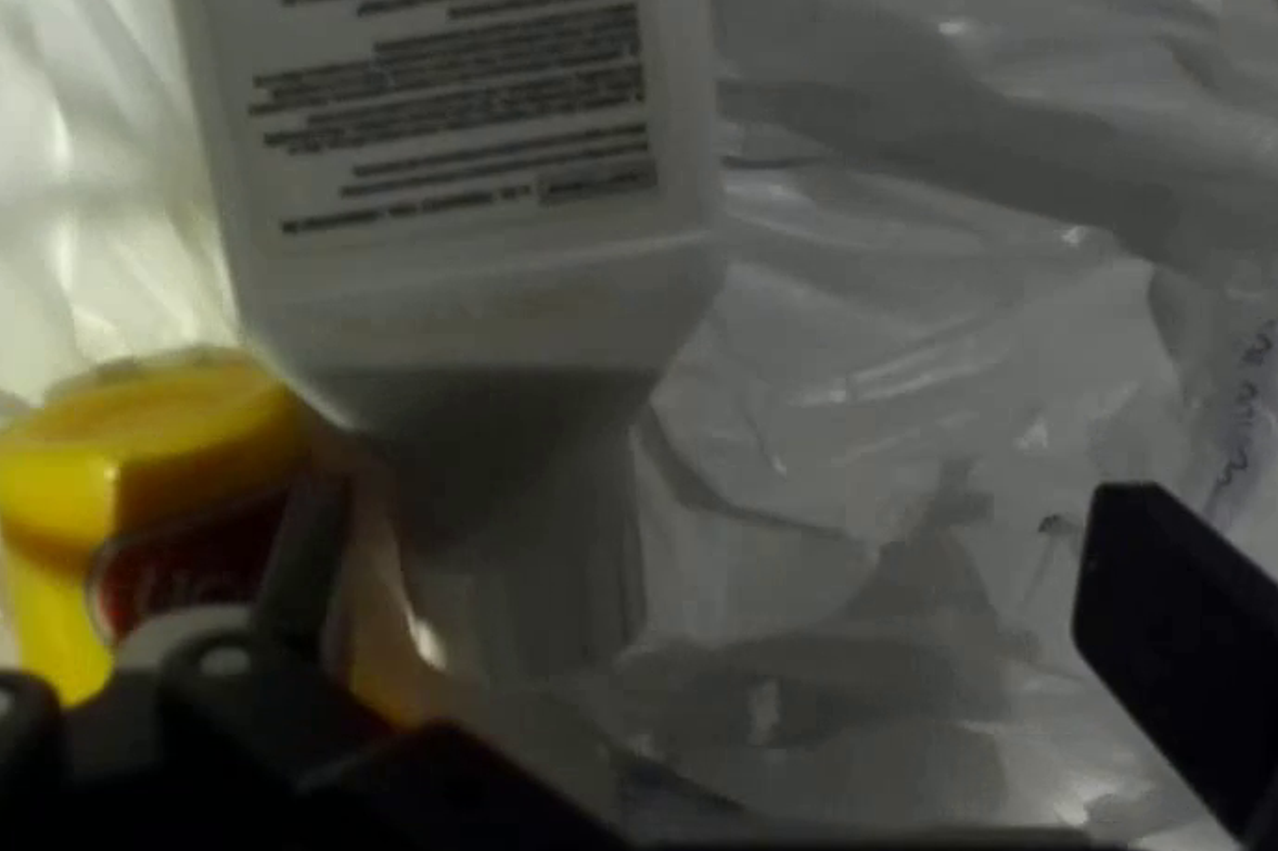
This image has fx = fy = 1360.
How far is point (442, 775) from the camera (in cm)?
9.3
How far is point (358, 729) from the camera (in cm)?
10.5
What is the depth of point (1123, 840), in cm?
20.3
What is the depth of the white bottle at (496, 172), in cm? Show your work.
True size ≈ 5.1 cm
Endpoints: (219, 198), (712, 153)
Apparent size = sqrt((712 - 219)^2 + (198 - 153)^2) = 495 px
Distance = focal length * true size / apparent size = 1360 * 5.1 / 495 = 14.0 cm
